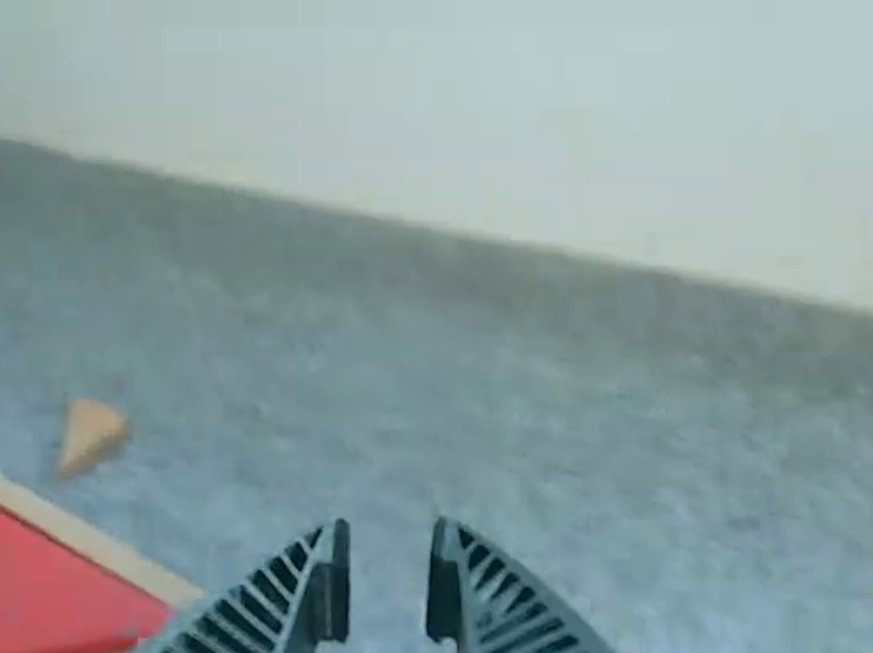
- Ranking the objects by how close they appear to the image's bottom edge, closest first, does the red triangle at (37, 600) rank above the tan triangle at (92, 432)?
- Yes.
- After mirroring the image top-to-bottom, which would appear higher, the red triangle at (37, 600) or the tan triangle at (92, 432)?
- The red triangle.
